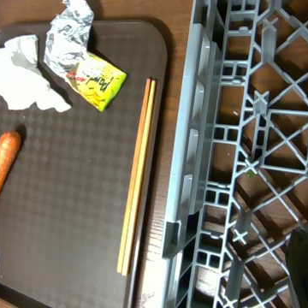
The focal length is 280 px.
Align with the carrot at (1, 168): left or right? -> left
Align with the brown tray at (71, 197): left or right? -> left
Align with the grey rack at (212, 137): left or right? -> right
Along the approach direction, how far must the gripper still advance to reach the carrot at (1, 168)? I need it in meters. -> about 0.282m
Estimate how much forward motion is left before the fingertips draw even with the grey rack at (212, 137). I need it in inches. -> about 7.9in
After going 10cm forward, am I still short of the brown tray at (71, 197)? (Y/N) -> Y
